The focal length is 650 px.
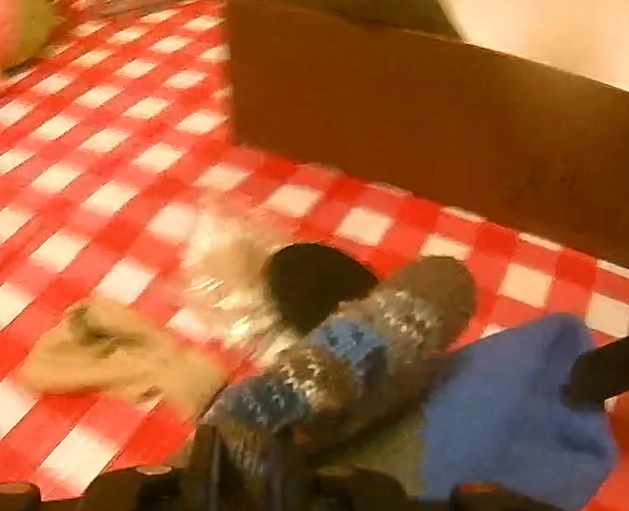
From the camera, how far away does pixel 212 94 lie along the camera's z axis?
52.8 centimetres

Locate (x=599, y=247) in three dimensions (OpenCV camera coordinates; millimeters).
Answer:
(185, -6, 391)

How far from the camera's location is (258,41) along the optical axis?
40.5 centimetres

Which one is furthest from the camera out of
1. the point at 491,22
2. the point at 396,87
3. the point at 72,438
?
the point at 491,22

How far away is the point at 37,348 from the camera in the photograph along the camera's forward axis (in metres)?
0.316

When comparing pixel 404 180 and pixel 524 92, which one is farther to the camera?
pixel 404 180

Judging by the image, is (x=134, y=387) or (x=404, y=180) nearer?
(x=134, y=387)

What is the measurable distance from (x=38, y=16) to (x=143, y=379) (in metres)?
0.414

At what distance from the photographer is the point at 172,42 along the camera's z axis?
1.982 feet

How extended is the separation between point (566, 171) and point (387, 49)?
0.129 metres

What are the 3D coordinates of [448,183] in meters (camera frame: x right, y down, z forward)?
(0.088, -0.047, 0.417)

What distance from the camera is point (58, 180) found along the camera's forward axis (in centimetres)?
44.1

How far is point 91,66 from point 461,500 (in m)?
0.571

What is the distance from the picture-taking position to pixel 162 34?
2.021 ft

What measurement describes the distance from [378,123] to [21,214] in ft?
0.816

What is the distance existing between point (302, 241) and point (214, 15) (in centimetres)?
36.8

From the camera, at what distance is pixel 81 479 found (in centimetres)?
27.7

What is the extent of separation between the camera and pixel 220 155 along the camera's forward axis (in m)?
0.465

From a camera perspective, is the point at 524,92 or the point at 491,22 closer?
the point at 524,92

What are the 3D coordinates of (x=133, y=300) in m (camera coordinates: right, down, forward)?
(-0.104, 0.026, 0.362)

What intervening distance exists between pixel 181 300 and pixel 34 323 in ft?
0.288

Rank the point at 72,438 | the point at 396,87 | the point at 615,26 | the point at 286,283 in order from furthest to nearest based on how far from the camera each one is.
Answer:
1. the point at 615,26
2. the point at 396,87
3. the point at 286,283
4. the point at 72,438

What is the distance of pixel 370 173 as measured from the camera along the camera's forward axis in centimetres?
43.8
